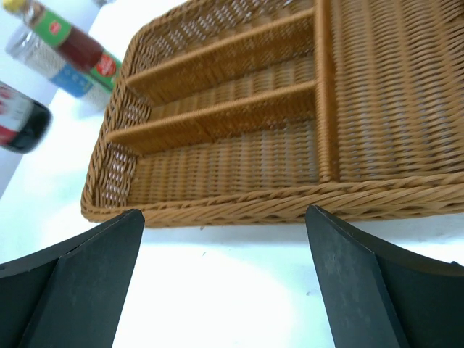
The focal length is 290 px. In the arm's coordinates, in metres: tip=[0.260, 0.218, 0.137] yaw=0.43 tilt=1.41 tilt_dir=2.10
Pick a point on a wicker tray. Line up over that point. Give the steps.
Wicker tray: at (379, 156)
Where the gripper would land: (298, 258)
Error right in the image ≈ 0.080 m
Error up in the image ≈ 0.068 m
Image right, in the arm's axes = (cos(yaw), sin(yaw)) = (cos(0.43), sin(0.43)) = (0.909, 0.417)
Image up, in the arm's axes = (-sin(yaw), cos(yaw)) = (-0.417, 0.909)
Move = error right × image right + error up × image up = 0.080 × (0.909, 0.417) + 0.068 × (-0.417, 0.909) = (0.044, 0.095) m
New position = tip + move = (0.260, 0.218) + (0.044, 0.095) = (0.304, 0.313) m
Distance to move = √(0.044² + 0.095²) = 0.105 m
Lined up before the move (within 0.02 m)? 0.105 ≥ 0.02, so no
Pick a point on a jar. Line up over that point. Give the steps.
Jar: at (26, 47)
Where the gripper would land: (298, 258)
Error right in the image ≈ -0.303 m
Error up in the image ≈ 0.297 m
Image right, in the arm's axes = (cos(yaw), sin(yaw)) = (cos(0.43), sin(0.43)) = (0.909, 0.417)
Image up, in the arm's axes = (-sin(yaw), cos(yaw)) = (-0.417, 0.909)
Move = error right × image right + error up × image up = -0.303 × (0.909, 0.417) + 0.297 × (-0.417, 0.909) = (-0.399, 0.144) m
New position = tip + move = (0.260, 0.218) + (-0.399, 0.144) = (-0.139, 0.362) m
Distance to move = √((-0.399)² + 0.144²) = 0.424 m
Lined up before the move (within 0.02 m)? 0.424 ≥ 0.02, so no
